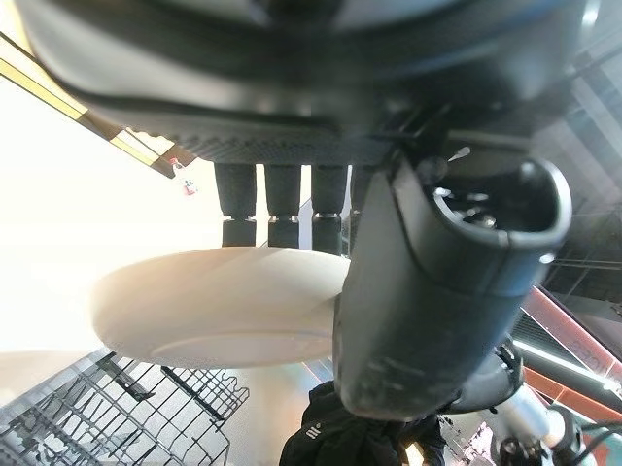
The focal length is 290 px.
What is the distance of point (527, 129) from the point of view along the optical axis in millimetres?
69

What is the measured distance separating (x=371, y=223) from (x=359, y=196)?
0.176 ft

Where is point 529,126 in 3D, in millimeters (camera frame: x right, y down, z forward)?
(48, -28, 69)

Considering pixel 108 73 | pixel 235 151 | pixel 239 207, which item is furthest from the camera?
pixel 239 207

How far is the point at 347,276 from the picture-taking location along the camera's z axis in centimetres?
7.7

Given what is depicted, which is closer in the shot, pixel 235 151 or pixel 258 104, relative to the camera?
pixel 258 104

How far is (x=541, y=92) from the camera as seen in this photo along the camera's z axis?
0.198 feet

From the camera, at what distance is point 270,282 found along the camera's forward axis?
0.101 m

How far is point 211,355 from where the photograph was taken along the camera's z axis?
0.148 meters

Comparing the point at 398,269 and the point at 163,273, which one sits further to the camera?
the point at 163,273

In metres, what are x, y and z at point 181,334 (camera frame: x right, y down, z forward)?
(-0.054, 0.034, 0.112)

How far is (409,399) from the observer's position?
0.073 m

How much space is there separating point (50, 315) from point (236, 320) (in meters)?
0.192

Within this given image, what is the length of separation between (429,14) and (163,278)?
0.098m

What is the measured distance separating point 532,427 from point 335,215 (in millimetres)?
358

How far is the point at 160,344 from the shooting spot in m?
0.119

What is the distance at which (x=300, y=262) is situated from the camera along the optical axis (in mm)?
103

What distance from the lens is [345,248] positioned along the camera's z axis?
0.467 ft

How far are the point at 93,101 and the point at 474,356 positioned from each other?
0.283 ft

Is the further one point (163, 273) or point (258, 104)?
point (163, 273)

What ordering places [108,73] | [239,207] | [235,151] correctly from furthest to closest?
[239,207] → [235,151] → [108,73]

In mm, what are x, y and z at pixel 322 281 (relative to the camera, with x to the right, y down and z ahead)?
(-1, 13, 105)
